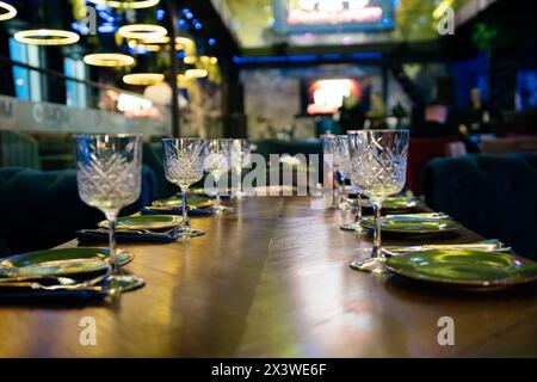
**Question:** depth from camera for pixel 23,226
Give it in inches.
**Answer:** 56.0 in

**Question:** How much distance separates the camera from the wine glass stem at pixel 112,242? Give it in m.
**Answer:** 0.967 m

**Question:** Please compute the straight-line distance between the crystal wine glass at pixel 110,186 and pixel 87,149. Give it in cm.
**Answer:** 5.4 cm

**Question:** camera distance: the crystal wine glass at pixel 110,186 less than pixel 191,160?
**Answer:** yes

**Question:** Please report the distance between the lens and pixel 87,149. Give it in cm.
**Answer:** 99.5 cm

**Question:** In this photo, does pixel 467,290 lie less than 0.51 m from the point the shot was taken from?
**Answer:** no

